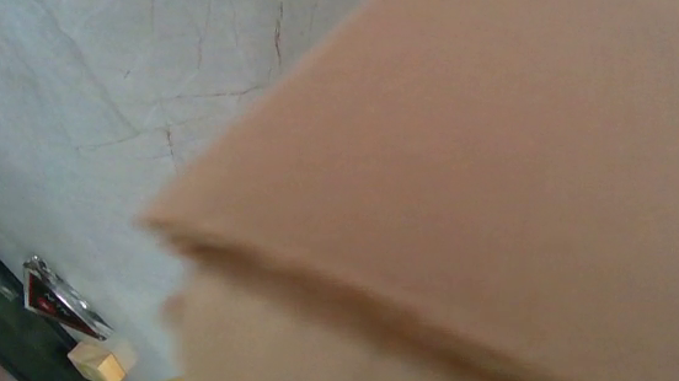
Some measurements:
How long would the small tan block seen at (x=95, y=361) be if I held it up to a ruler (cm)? Probably 4.2 centimeters.
